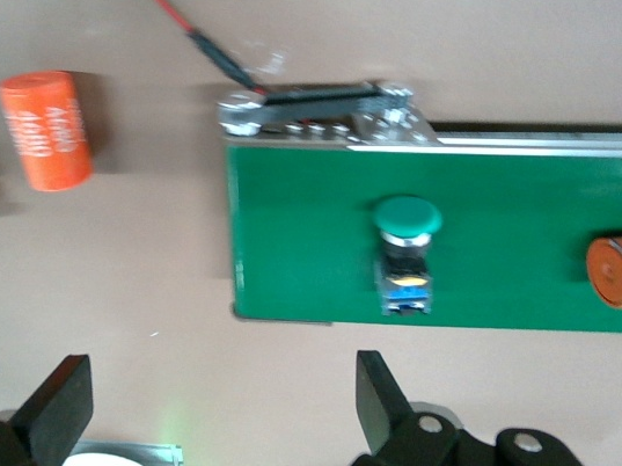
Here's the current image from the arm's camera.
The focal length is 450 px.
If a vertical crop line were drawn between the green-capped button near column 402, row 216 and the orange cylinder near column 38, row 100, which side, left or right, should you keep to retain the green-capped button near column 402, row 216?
right
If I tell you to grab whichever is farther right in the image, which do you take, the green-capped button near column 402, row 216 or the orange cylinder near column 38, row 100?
the green-capped button
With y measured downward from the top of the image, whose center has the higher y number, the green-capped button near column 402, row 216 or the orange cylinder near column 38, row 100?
the green-capped button
